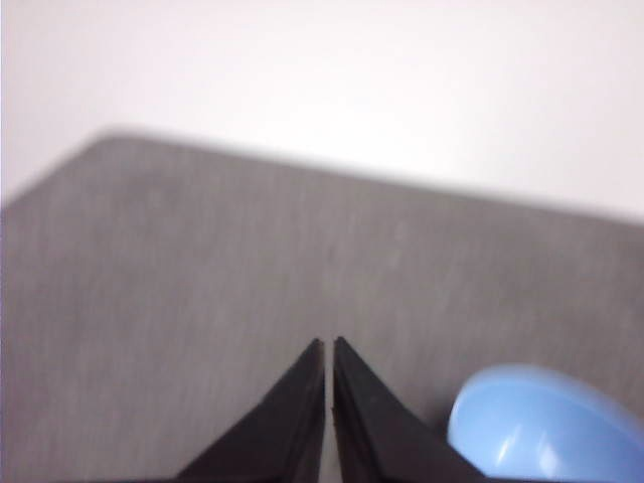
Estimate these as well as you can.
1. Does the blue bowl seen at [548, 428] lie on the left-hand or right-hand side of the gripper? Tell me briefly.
Easy: right.
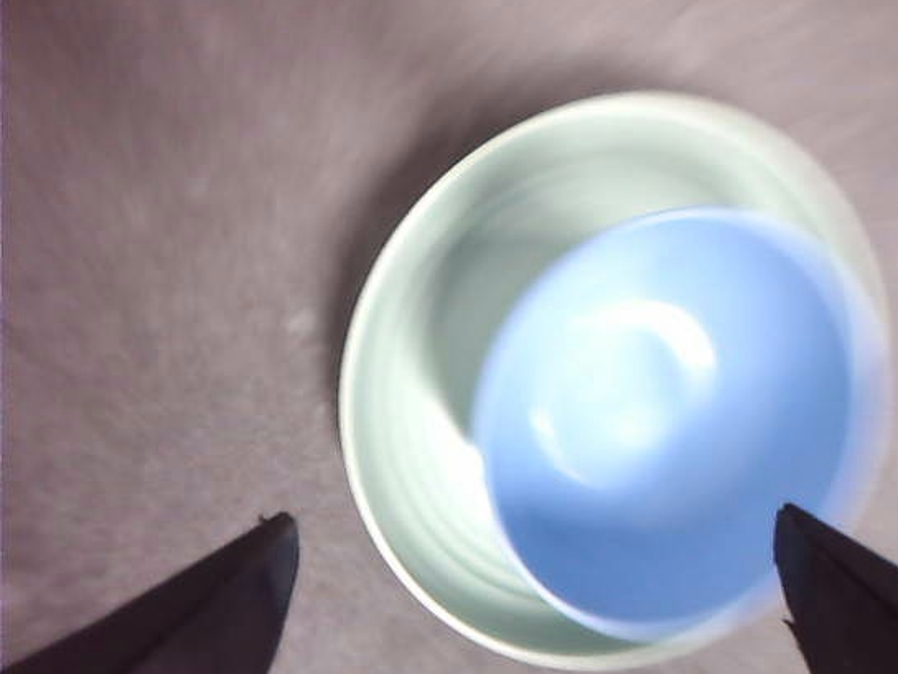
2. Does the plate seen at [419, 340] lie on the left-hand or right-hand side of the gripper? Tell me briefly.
Easy: left.
